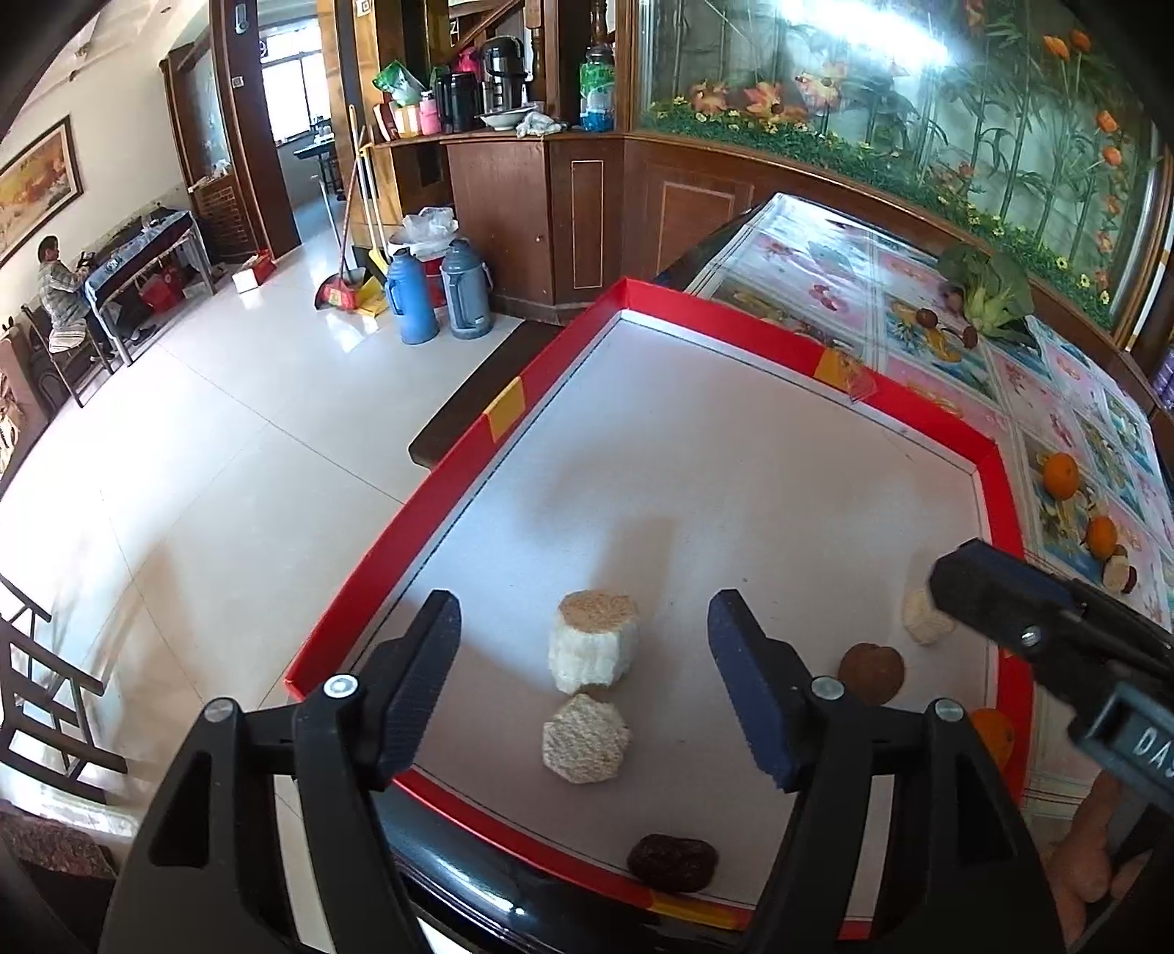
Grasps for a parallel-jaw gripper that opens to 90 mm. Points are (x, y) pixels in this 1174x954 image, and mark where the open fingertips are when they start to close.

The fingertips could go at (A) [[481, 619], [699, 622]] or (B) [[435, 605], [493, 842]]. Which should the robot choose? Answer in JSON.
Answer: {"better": "A", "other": "misses"}

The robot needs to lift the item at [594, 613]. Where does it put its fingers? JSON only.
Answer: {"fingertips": [[514, 685], [660, 698]]}

